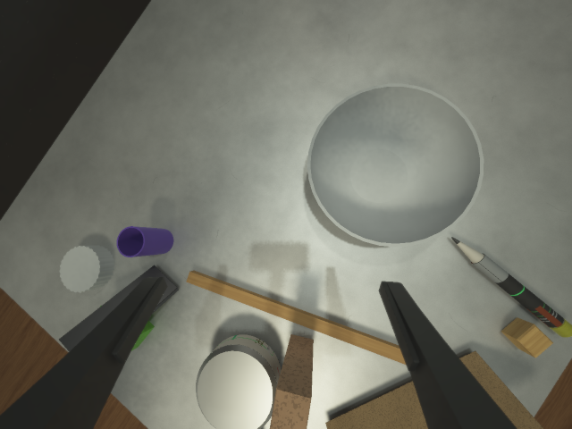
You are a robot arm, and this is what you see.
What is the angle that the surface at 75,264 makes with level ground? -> 0°
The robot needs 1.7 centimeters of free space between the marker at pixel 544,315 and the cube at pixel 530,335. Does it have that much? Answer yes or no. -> no
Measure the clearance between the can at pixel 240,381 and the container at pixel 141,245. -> 12.5 centimeters
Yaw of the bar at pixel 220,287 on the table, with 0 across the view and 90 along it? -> 18°
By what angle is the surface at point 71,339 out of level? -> 34°
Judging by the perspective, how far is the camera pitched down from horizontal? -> 81°
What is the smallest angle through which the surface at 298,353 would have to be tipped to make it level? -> 90°
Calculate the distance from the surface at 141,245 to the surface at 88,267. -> 7.1 centimeters
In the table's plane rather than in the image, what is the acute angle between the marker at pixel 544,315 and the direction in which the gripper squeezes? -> 42°
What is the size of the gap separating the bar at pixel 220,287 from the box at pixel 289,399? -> 1.3 centimeters
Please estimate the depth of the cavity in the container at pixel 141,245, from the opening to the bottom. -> 4.3 centimeters
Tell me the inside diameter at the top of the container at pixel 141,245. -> 2.9 centimeters
